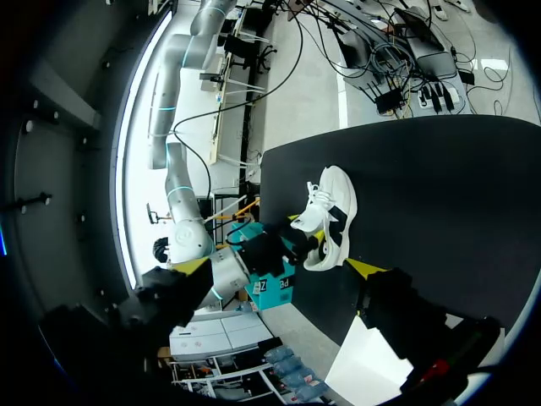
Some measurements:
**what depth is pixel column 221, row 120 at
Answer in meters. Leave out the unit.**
2.64

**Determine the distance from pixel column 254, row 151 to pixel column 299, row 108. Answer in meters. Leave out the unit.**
1.45

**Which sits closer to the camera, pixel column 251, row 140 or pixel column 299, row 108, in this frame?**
pixel column 299, row 108

